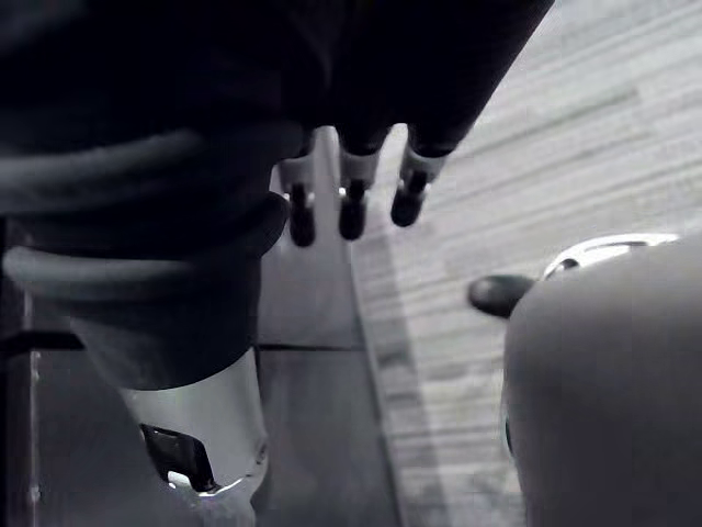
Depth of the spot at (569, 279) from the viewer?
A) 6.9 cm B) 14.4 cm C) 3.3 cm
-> B
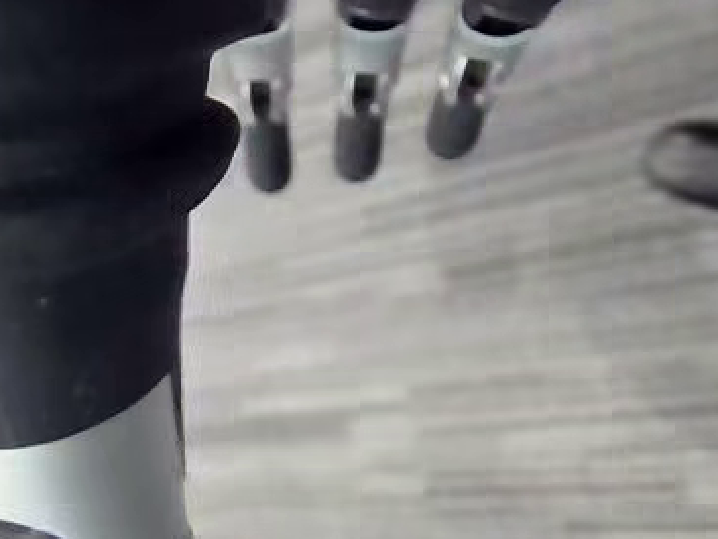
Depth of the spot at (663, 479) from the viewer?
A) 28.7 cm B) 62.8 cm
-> B
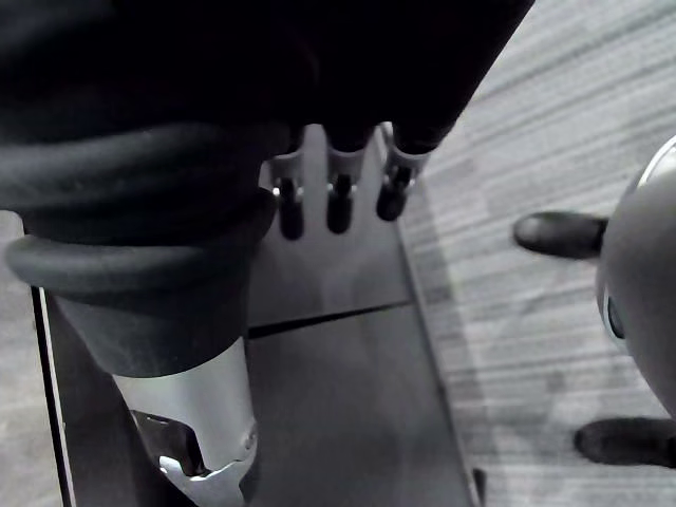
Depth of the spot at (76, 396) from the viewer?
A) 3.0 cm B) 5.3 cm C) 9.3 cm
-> C
